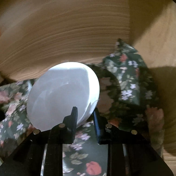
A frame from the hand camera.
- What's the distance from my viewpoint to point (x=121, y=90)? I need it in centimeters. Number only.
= 19.5
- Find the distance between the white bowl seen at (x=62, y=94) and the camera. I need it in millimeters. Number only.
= 189
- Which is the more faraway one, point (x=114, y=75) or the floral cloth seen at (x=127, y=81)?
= point (x=114, y=75)
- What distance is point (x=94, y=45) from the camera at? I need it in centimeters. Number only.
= 20.2
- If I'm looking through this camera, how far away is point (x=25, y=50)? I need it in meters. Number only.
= 0.179
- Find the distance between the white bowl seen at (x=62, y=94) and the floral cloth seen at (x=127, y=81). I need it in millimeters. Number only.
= 163
